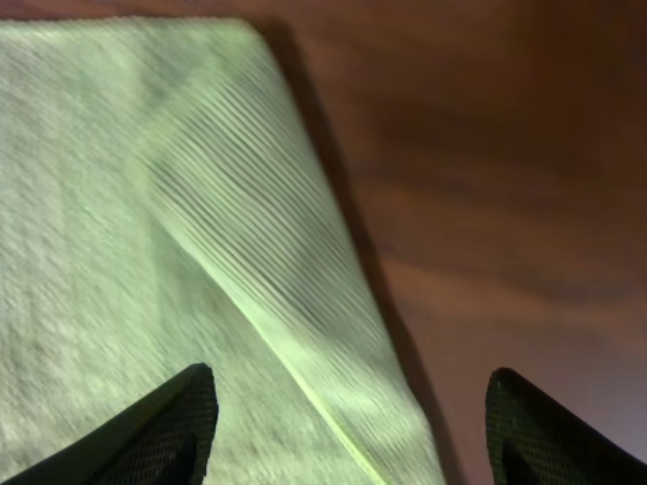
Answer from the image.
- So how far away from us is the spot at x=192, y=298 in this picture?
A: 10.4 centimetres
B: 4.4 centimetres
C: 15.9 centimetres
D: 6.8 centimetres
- C
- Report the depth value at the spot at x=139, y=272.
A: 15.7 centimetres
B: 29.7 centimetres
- A
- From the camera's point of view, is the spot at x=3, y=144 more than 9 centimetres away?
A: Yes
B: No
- A
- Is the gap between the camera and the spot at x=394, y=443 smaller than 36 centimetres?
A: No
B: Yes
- B
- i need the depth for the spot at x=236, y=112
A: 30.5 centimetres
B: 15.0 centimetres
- B
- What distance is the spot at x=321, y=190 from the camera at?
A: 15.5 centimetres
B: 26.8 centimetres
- A
